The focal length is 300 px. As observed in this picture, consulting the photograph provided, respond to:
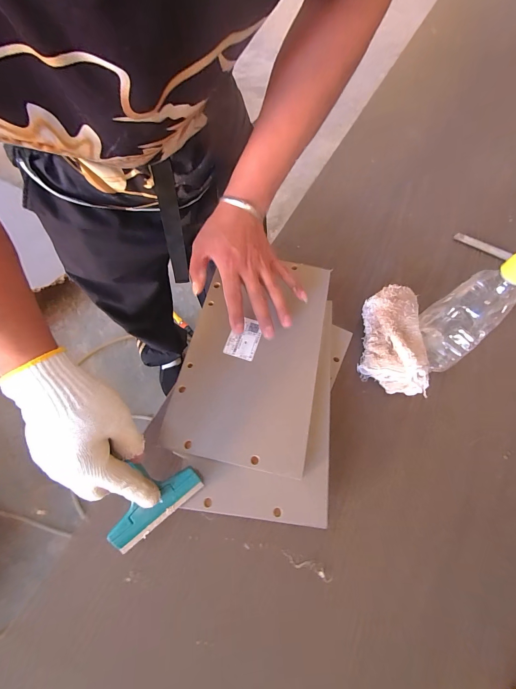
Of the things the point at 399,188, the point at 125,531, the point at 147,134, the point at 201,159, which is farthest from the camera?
the point at 399,188

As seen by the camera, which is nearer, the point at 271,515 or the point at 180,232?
the point at 271,515

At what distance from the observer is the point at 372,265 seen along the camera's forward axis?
53.6 centimetres

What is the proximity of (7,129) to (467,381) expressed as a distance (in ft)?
1.966

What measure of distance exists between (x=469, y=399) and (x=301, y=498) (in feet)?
0.966

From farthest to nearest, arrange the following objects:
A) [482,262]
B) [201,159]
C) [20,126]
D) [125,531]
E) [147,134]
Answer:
[482,262] > [201,159] > [125,531] > [147,134] > [20,126]

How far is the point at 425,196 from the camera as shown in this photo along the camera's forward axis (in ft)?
2.000

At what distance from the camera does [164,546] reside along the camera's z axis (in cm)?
34.3

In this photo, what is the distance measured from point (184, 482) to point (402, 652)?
29.0 centimetres

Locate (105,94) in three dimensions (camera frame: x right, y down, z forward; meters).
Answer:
(-0.114, -0.186, 0.224)

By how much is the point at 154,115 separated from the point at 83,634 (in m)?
0.505

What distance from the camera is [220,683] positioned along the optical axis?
1.002 ft

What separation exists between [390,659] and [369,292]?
0.464 m

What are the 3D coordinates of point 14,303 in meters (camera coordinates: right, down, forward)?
(-0.225, -0.038, 0.279)

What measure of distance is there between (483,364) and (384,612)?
36.5 cm

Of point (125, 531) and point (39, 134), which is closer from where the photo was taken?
point (39, 134)

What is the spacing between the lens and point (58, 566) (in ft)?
1.099

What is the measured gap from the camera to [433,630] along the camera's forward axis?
326 millimetres

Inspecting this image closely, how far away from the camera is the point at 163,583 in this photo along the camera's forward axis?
334mm

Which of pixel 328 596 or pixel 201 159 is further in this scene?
pixel 201 159

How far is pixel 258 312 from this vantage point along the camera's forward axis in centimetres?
38.4

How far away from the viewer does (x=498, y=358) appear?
0.480m

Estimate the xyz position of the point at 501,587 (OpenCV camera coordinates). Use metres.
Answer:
(0.278, 0.277, 0.344)
